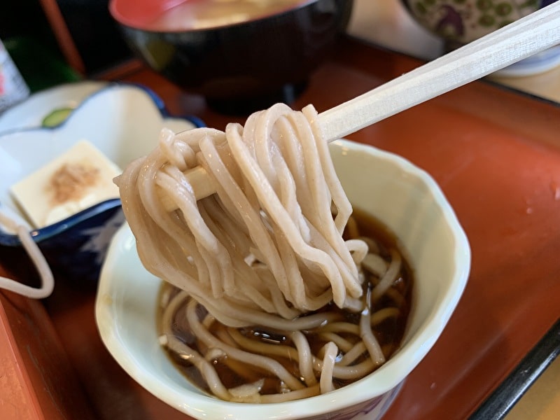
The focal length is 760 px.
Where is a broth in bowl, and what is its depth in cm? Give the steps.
Pixel: (286, 341)
Endpoints: (179, 368), (410, 297)
Size in the image = √((410 − 179)² + (368 − 297)²) = 242 px
Physical size ≈ 6.0 cm
Depth = focal length × physical size ÷ size in the image = 760 × 6.0 ÷ 242 = 18.8 cm
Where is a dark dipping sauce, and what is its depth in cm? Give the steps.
Pixel: (275, 337)
Endpoints: (185, 375), (411, 281)
Size in the image = √((411 − 185)² + (375 − 281)²) = 245 px
Physical size ≈ 6.1 cm
Depth = focal length × physical size ÷ size in the image = 760 × 6.1 ÷ 245 = 18.9 cm
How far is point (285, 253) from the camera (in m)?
0.167
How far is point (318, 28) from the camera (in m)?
0.239
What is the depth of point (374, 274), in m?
0.197
